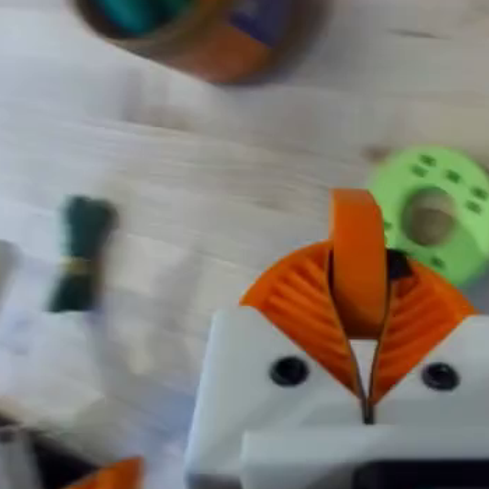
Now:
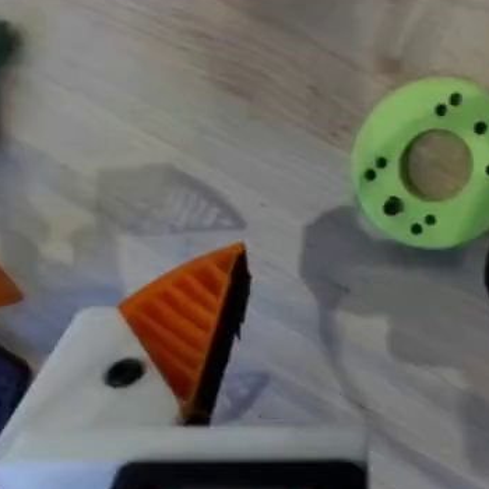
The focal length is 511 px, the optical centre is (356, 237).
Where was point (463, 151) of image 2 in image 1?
[448, 200]
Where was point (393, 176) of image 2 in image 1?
[399, 234]
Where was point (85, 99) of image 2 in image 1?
[162, 241]
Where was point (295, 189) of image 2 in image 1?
hidden
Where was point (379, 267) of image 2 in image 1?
hidden
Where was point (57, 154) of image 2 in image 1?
[143, 289]
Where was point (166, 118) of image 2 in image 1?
[221, 239]
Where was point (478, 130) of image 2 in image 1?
[454, 180]
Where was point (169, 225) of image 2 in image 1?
hidden
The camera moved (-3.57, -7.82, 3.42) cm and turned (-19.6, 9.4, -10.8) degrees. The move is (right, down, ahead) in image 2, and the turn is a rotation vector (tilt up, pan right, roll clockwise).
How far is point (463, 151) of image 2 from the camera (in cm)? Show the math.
Match in image 1: (448, 200)
Lens distortion: small
Without the rotation = (448, 200) rotated by (19.6, -9.4, 10.8) degrees = (390, 27)
Shift in y = 27 − 151 = -124 px
Pixels from centre = 27 − 237 = -210 px
Depth = (focal length × move down − pixels from centre × move ahead) ÷ shift = (511 × (-7.82) − (-210) × 3.42) ÷ (-124) = (-3996.02 − (-718.2)) ÷ (-124) = -3277.82 ÷ (-124) = 26.4 cm
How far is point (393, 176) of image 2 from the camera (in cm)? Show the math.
Match in image 1: (399, 234)
Lens distortion: small
Without the rotation = (399, 234) rotated by (19.6, -9.4, 10.8) degrees = (332, 53)
Shift in y = 53 − 176 = -123 px
Pixels from centre = 53 − 237 = -184 px
Depth = (focal length × move down − pixels from centre × move ahead) ÷ shift = (511 × (-7.82) − (-184) × 3.42) ÷ (-123) = (-3996.02 − (-629.28)) ÷ (-123) = -3366.74 ÷ (-123) = 27.4 cm
